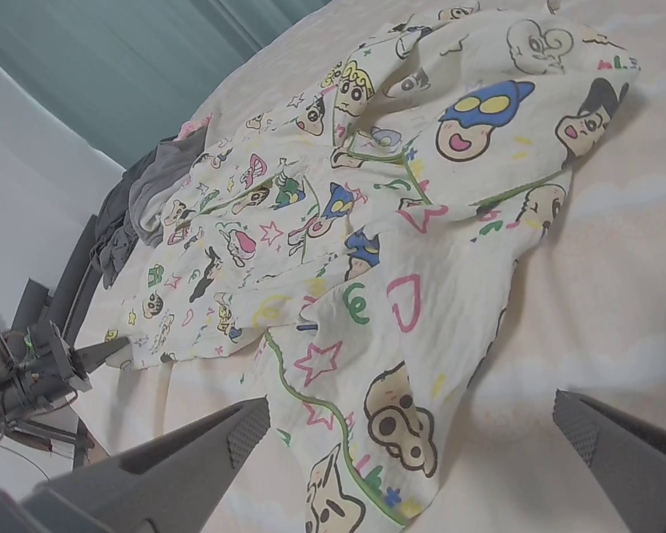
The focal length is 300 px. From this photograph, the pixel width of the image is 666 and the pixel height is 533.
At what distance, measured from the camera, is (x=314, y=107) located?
0.266 metres

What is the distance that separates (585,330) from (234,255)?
28.4 centimetres

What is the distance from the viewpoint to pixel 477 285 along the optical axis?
0.382ft

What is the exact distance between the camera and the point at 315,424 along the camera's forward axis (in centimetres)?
14.6

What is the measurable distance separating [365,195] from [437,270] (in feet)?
0.278

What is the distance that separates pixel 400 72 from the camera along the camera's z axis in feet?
0.646

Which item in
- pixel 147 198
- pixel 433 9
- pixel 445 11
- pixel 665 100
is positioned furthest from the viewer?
pixel 147 198

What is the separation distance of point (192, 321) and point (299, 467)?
193 mm

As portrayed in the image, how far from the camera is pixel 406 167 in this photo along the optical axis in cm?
15.3

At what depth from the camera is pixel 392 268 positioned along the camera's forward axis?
122mm

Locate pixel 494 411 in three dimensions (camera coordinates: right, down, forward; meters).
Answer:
(0.062, 0.059, 0.103)

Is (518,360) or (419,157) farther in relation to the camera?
(419,157)

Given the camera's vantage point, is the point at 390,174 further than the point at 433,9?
No

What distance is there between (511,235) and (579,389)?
0.068 m

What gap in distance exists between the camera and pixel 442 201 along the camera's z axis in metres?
0.140

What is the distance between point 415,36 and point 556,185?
0.154 meters

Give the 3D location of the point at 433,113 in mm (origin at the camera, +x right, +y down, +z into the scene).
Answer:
(71, -114, 199)

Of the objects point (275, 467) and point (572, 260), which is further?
point (275, 467)

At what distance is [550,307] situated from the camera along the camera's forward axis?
10.4 centimetres

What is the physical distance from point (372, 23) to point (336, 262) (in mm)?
506

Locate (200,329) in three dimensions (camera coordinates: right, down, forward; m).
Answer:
(-0.121, 0.057, 0.272)

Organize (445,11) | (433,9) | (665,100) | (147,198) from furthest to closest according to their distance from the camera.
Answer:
(147,198) > (433,9) > (445,11) > (665,100)

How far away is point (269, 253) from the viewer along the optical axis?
0.251 meters
